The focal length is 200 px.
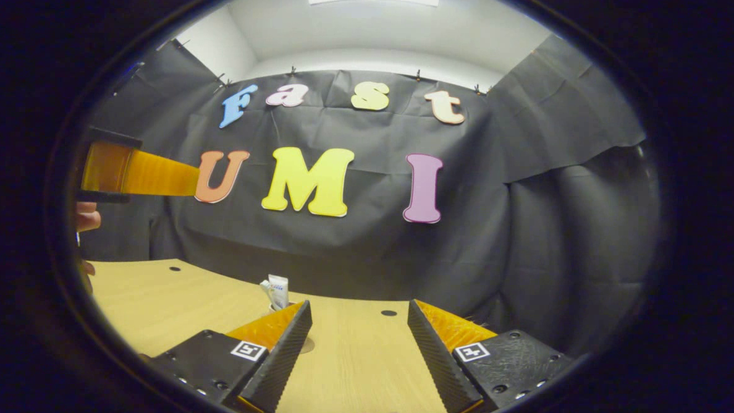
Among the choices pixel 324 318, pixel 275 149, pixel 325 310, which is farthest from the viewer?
pixel 275 149

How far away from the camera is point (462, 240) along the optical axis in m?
0.72

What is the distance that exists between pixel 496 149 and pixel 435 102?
42.4cm

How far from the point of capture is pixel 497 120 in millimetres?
854

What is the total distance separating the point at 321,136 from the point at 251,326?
2.764 ft

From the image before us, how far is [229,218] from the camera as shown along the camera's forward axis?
0.68 metres

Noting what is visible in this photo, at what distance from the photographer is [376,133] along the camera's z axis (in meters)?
0.82

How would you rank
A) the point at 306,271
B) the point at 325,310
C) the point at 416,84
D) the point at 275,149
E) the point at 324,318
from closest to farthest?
the point at 324,318 < the point at 325,310 < the point at 306,271 < the point at 275,149 < the point at 416,84

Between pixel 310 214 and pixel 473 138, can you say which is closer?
pixel 310 214

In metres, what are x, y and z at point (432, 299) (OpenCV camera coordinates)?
(0.263, 0.416, 0.678)

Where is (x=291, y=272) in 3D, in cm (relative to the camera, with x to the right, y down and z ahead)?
(-28.5, 28.0, 66.7)

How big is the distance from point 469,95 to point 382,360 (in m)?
1.46

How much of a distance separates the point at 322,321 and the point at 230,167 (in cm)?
82.8

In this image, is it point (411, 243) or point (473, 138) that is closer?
point (411, 243)

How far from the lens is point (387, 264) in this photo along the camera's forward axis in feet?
2.29

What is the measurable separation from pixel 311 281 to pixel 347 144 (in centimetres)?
63.6

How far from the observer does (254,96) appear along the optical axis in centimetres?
85.3

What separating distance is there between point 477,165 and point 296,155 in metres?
0.81

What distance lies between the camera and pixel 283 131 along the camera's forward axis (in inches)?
31.25

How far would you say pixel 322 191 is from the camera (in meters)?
0.73

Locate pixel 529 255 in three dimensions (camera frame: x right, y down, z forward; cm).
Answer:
(66.2, 21.2, 57.8)

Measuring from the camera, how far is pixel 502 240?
71.6cm

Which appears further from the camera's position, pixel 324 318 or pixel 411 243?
pixel 411 243
